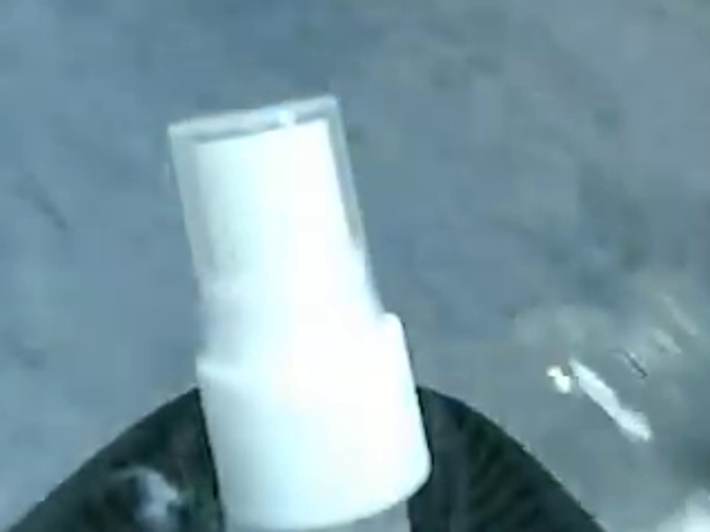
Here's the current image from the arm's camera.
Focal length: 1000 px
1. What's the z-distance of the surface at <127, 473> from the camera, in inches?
About 4.2in
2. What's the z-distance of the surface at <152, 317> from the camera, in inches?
About 8.9in
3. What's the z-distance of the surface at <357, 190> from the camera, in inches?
About 8.8in
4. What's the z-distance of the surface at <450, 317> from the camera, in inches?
About 8.6in
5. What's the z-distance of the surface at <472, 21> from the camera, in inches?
About 8.7in
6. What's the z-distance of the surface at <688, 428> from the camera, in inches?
About 8.3in
